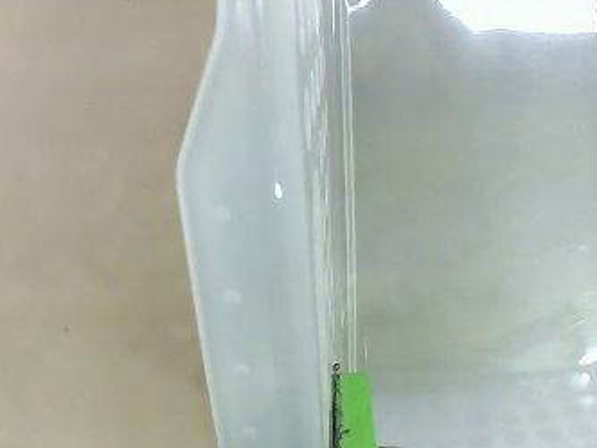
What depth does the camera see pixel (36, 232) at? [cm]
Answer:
Approx. 16.4 cm
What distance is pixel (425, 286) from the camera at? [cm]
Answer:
Approx. 18.3 cm
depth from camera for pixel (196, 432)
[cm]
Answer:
Approx. 19.2 cm
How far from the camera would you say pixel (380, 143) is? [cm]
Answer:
Approx. 16.9 cm
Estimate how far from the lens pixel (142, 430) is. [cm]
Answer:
Approx. 18.9 cm
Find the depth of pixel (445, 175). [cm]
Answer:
Approx. 17.1 cm
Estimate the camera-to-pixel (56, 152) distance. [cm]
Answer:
Approx. 15.6 cm
